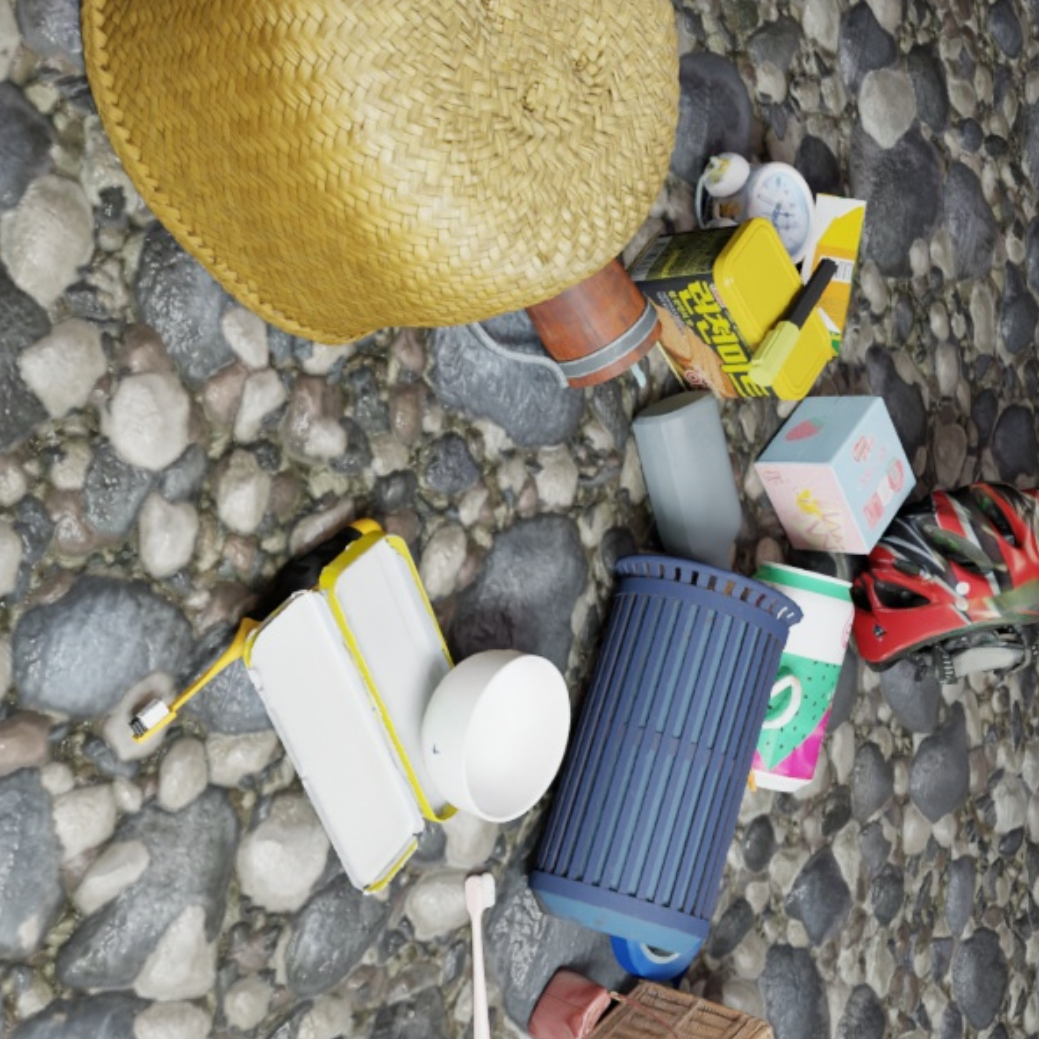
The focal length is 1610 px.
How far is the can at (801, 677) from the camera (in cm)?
124.4
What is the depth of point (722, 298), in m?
1.159
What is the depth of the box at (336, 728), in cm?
97.8
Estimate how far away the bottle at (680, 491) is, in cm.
121.4
